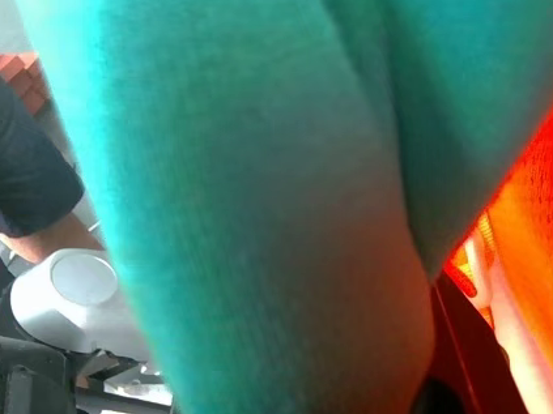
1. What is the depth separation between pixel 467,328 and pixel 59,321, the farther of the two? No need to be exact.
11 in
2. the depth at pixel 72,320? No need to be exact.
14 in
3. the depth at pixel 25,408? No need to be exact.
11 in
